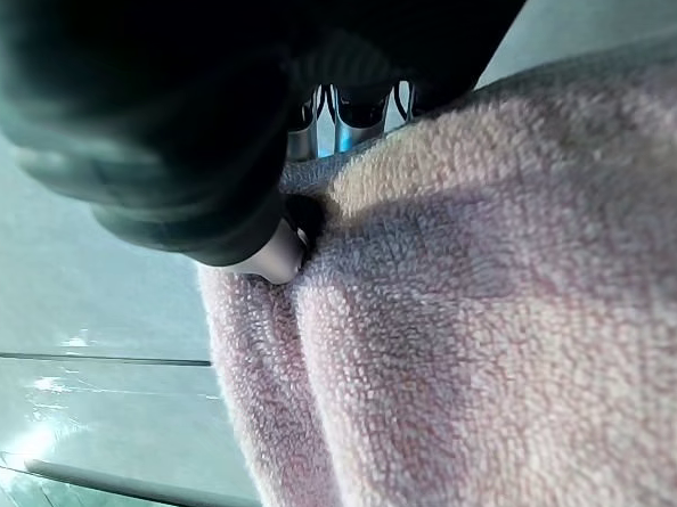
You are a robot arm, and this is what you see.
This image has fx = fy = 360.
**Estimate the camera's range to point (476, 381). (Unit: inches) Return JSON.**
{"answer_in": 3.6}

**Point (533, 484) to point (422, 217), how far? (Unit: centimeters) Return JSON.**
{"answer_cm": 6.9}

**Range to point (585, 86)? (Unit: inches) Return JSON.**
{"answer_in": 3.4}

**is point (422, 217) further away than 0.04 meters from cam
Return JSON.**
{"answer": true}

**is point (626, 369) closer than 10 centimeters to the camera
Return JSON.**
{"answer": true}

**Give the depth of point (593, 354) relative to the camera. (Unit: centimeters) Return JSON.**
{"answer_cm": 7.8}

